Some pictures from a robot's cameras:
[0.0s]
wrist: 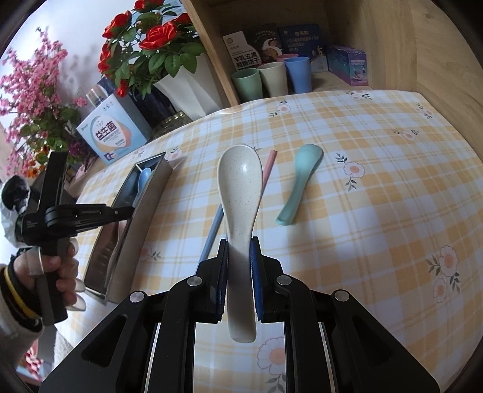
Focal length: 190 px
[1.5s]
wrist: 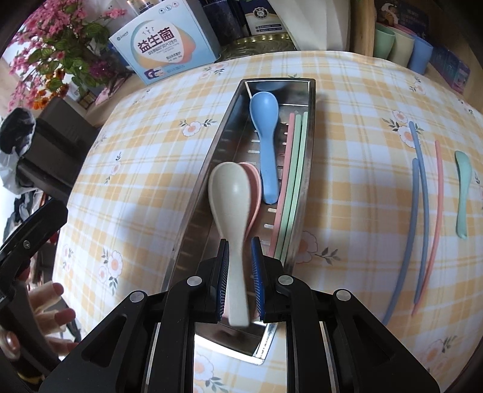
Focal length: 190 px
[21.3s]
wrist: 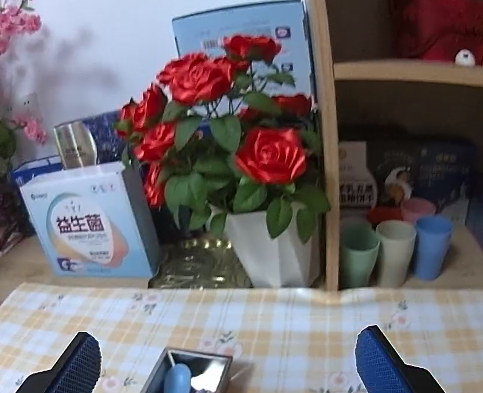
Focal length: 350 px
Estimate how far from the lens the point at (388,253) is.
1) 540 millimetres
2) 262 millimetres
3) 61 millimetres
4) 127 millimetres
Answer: 1) 540 millimetres
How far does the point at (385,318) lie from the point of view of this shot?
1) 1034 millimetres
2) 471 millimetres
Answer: 2) 471 millimetres
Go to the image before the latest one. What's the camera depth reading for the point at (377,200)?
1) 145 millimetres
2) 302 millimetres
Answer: 1) 145 millimetres
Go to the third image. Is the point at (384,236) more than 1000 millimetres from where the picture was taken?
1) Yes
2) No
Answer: 2) No
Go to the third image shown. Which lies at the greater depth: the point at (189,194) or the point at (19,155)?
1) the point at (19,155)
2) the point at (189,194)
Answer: 1) the point at (19,155)
